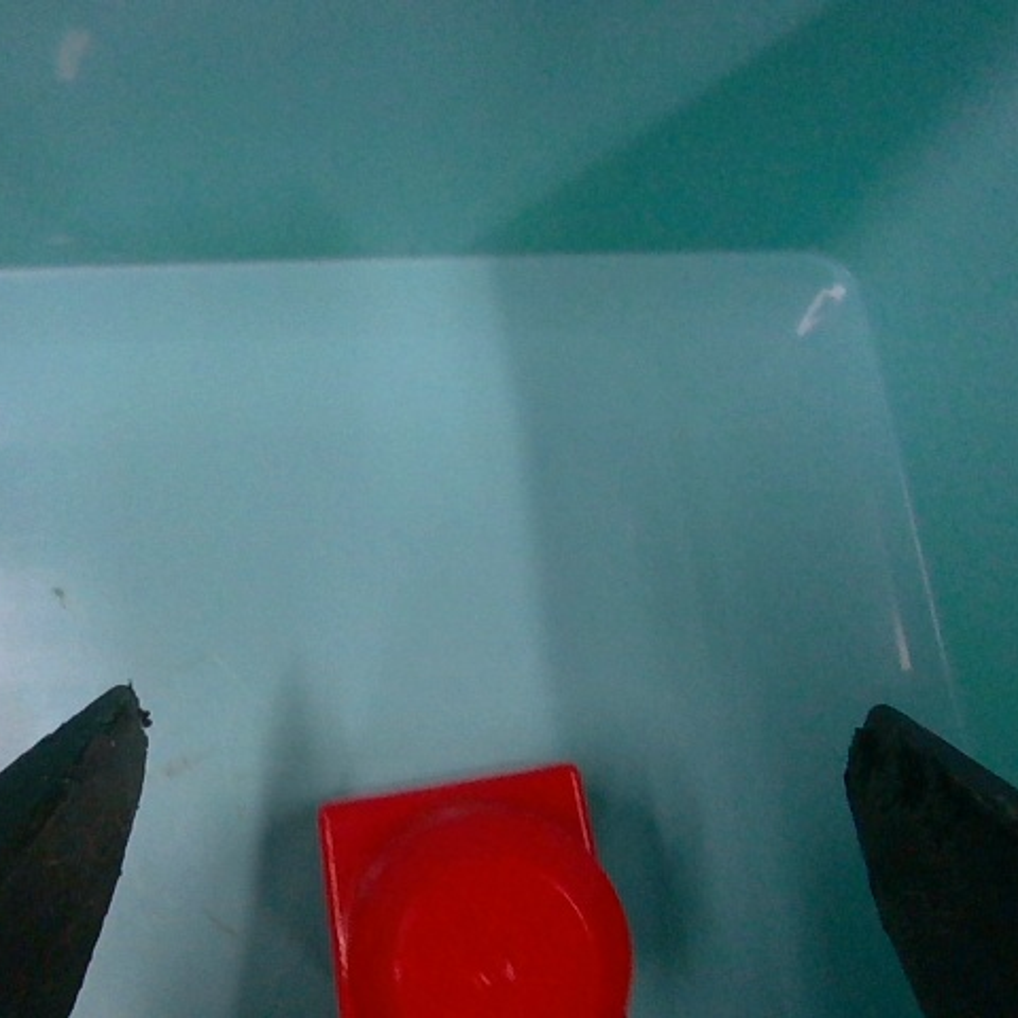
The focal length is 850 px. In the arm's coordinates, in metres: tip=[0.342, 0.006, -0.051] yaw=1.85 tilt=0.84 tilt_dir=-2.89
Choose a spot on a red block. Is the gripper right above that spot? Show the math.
Red block: at (471, 902)
Spot straight below the gripper: (472, 742)
Offset right in the picture ≈ -0.002 m
Offset up in the picture ≈ -0.020 m
Picture right, in the arm's axes = (cos(yaw), sin(yaw)) = (cos(1.85), sin(1.85)) = (-0.276, 0.961)
Picture up, in the arm's axes = (-sin(yaw), cos(yaw)) = (-0.961, -0.276)
Move = offset right * picture right + offset up * picture up = -0.002 * (-0.276, 0.961) + (-0.020) * (-0.961, -0.276) = (0.020, 0.004) m
Target = tip + move = (0.342, 0.006) + (0.020, 0.004) = (0.362, 0.010) m
Distance to move = sqrt(0.020^2 + 0.004^2) = 0.02040 m
Lined up (within 0.02 m)? 0.02040 >= 0.02, so no
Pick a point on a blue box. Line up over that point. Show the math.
Blue box: at (367, 469)
Spot straight below the gripper: (472, 742)
Offset right in the picture ≈ -0.018 m
Offset up in the picture ≈ 0.046 m
Picture right, in the arm's axes = (cos(yaw), sin(yaw)) = (cos(1.85), sin(1.85)) = (-0.276, 0.961)
Picture up, in the arm's axes = (-sin(yaw), cos(yaw)) = (-0.961, -0.276)
Move = offset right * picture right + offset up * picture up = -0.018 * (-0.276, 0.961) + 0.046 * (-0.961, -0.276) = (-0.039, -0.030) m
Target = tip + move = (0.342, 0.006) + (-0.039, -0.030) = (0.303, -0.024) m
Distance to move = sqrt((-0.039)^2 + (-0.030)^2) = 0.049 m
Lined up before moving (within 0.02 m)? 0.049 >= 0.02, so no
